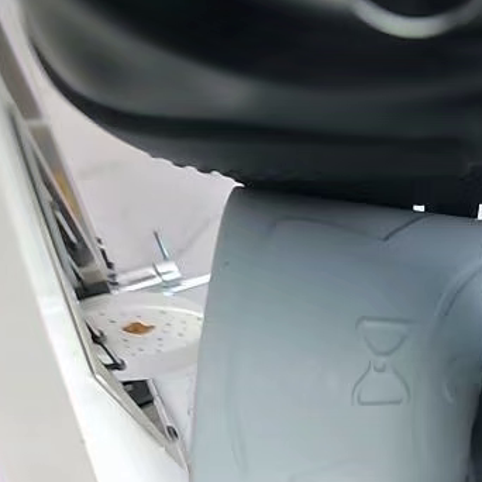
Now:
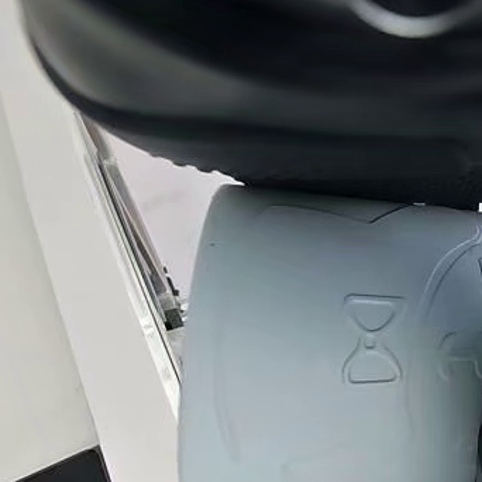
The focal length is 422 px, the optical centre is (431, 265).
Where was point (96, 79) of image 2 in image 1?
on the gripper
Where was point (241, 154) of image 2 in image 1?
on the gripper
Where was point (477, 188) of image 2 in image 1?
on the gripper
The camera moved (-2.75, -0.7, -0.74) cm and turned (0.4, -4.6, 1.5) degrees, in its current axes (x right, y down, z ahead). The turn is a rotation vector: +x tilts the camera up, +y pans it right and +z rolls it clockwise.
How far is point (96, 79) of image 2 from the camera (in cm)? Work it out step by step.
In image 1: it moves with the camera, so can't triangulate
Depth ≈ 5.2 cm
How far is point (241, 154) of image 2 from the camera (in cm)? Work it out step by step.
In image 1: it moves with the camera, so can't triangulate
Depth ≈ 6.3 cm
